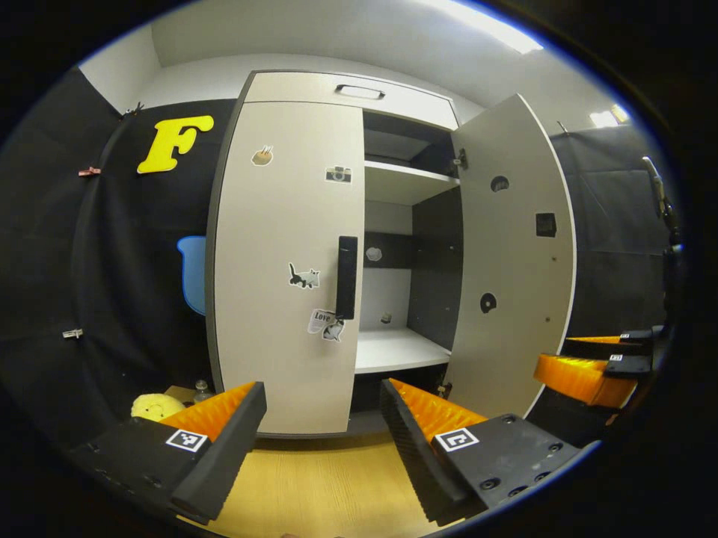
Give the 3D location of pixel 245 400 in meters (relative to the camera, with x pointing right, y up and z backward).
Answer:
(-0.060, -0.085, -0.104)

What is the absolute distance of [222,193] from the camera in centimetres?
34.7

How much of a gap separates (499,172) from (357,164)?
274 mm

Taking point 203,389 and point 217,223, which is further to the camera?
point 203,389

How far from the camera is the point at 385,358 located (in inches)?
20.14

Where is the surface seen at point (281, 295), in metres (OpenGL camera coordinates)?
(-0.129, -0.051, -0.384)

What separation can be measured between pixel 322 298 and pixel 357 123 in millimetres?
406

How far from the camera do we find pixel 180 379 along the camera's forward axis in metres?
0.652

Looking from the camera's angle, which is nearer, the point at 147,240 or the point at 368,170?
the point at 368,170

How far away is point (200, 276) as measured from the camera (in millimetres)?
675

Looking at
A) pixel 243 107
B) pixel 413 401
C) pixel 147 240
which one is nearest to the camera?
pixel 413 401

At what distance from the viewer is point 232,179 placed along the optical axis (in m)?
0.350

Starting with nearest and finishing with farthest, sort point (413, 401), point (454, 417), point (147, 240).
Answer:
point (454, 417) → point (413, 401) → point (147, 240)

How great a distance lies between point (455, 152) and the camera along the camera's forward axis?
18.95 inches

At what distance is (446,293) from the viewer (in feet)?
1.891

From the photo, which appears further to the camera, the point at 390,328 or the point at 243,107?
the point at 390,328

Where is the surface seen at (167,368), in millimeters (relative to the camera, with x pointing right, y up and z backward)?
(-721, -445, -631)

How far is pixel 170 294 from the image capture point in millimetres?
636

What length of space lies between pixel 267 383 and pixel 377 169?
1.776 feet

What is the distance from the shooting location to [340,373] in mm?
423

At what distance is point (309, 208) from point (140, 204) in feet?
2.375

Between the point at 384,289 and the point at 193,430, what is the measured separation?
0.711m

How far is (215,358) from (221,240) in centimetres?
24.7
